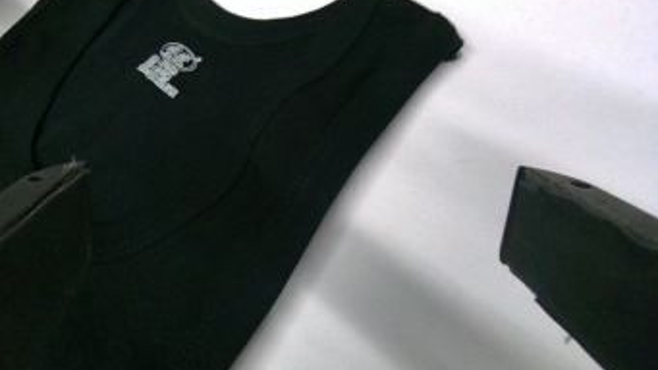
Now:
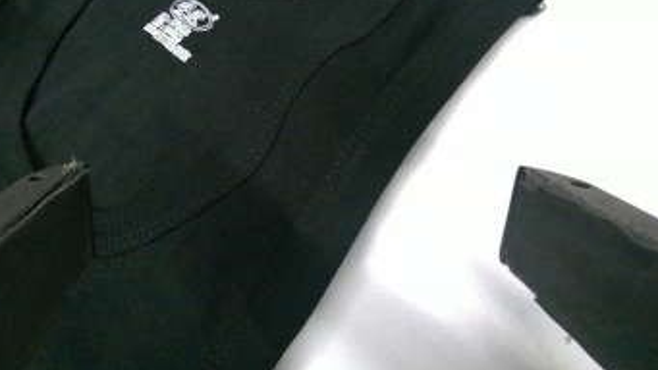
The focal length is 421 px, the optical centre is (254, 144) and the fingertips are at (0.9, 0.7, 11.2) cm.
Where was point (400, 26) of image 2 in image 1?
[347, 69]
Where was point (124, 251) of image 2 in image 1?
[122, 257]
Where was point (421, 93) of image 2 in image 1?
[361, 125]
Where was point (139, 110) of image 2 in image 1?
[134, 139]
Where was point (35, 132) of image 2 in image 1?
[44, 157]
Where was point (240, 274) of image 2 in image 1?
[218, 274]
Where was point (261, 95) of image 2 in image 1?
[235, 126]
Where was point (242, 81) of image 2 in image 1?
[220, 115]
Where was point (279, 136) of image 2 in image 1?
[249, 160]
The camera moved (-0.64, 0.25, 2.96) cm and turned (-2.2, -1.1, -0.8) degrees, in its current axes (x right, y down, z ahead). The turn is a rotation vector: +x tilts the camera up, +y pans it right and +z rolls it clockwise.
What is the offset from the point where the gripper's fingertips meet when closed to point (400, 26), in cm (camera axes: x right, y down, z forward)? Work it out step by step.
Match in image 1: (347, 69)
Lens distortion: small
Corrected for the turn = (347, 69) rotated by (2.2, 1.1, 0.8) degrees = (357, 53)
Disparity in x = 357 - 400 = -43 px
Pixels from centre = 357 - 254 = 103 px
Depth = (focal length × move right - pixels from centre × move ahead) / disparity = (421 × (-0.64) - 103 × 2.96) / (-43) = (-269.44 - 304.88) / (-43) = -574.32 / (-43) = 13.4 cm
Right of the camera = (x - centre x) × depth / focal length = (400 - 254) × 13.4 / 421 = 4.6 cm
Down from the camera = (y - centre y) × depth / focal length = (26 - 144) × 13.4 / 421 = -3.8 cm
From the fingertips = (right, down, depth) - fingertips = (4.6, -3.8, 13.4) - (0.9, 0.7, 11.2) = (3.7, -4.5, 2.2) cm
Between the fingers? no
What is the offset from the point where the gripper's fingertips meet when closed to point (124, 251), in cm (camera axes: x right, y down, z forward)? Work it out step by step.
Match in image 1: (122, 257)
Lens distortion: small
Corrected for the turn = (122, 257) rotated by (2.2, 1.1, 0.8) degrees = (131, 237)
Disparity in y = 237 - 251 = -14 px
Pixels from centre = 237 - 144 = 93 px
Depth = (focal length × move down - pixels from centre × move ahead) / disparity = (421 × 0.25 - 93 × 2.96) / (-14) = (105.25 - 275.28) / (-14) = -170.03 / (-14) = 12.1 cm
Right of the camera = (x - centre x) × depth / focal length = (124 - 254) × 12.1 / 421 = -3.7 cm
Down from the camera = (y - centre y) × depth / focal length = (251 - 144) × 12.1 / 421 = 3.1 cm
From the fingertips = (right, down, depth) - fingertips = (-3.7, 3.1, 12.1) - (0.9, 0.7, 11.2) = (-4.6, 2.4, 0.9) cm
Between the fingers? no
